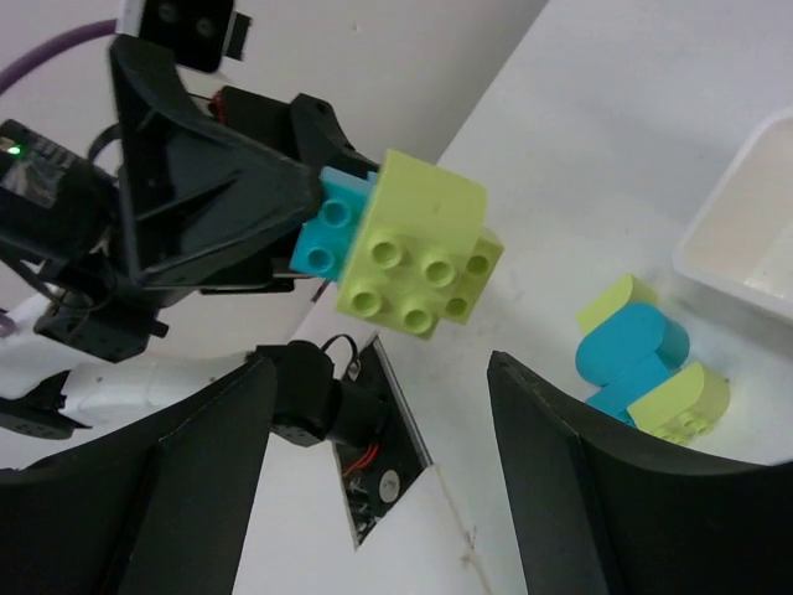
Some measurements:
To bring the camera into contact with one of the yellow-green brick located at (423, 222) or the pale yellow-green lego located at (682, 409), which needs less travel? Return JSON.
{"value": "the yellow-green brick"}

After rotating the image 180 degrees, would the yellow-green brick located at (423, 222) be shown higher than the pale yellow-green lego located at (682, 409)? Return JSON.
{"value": "no"}

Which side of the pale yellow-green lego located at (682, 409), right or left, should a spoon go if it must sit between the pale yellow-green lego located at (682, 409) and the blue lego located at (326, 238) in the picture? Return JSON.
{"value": "left"}

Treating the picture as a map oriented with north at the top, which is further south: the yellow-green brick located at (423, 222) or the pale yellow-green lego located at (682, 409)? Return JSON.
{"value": "the pale yellow-green lego"}

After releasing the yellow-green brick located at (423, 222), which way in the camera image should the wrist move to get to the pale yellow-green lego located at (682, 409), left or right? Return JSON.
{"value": "right"}

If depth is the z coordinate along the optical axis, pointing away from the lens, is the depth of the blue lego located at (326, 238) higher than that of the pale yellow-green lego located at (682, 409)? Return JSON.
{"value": "no"}

